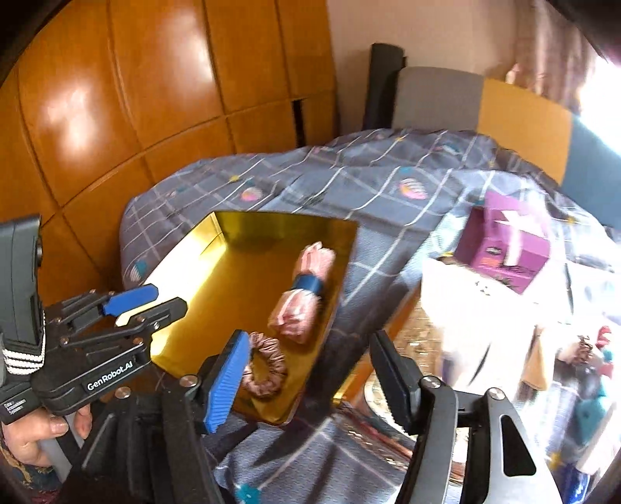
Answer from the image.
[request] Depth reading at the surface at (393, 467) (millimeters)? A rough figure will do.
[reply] Roughly 156 millimetres from the viewpoint.
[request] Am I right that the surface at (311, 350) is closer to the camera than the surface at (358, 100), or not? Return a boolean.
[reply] true
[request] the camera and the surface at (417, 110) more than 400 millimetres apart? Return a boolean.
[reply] true
